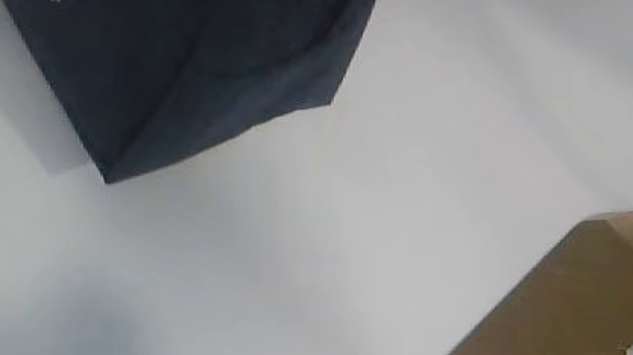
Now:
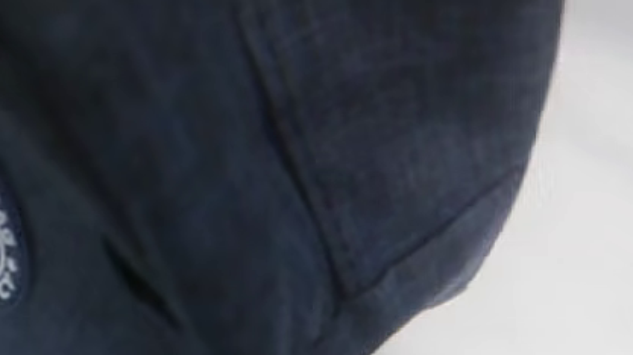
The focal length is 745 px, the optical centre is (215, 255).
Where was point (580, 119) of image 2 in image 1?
[446, 67]
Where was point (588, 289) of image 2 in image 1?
[423, 173]
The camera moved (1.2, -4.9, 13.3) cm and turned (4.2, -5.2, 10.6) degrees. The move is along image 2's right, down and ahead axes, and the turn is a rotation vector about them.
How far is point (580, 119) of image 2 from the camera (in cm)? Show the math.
Match in image 1: (446, 67)
Lens distortion: small
With the camera's turn undone = (446, 67) rotated by (-4.2, 5.2, -10.6) degrees = (483, 73)
Parallax in x = 483 - 580 = -97 px
Pixels from centre = 483 - 215 = 268 px
Depth = (focal length × move right - pixels from centre × move ahead) / parallax = (745 × 1.2 - 268 × 13.3) / (-97) = (894 - 3564.4) / (-97) = -2670.4 / (-97) = 27.5 cm
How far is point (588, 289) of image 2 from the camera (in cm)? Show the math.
Match in image 1: (423, 173)
Lens distortion: small
With the camera's turn undone = (423, 173) rotated by (-4.2, 5.2, -10.6) degrees = (482, 182)
Parallax in y = 182 - 289 = -107 px
Pixels from centre = 182 - 255 = -73 px
Depth = (focal length × move down - pixels from centre × move ahead) / parallax = (745 × (-4.9) - (-73) × 13.3) / (-107) = (-3650.5 - (-970.9)) / (-107) = -2679.6 / (-107) = 25.0 cm
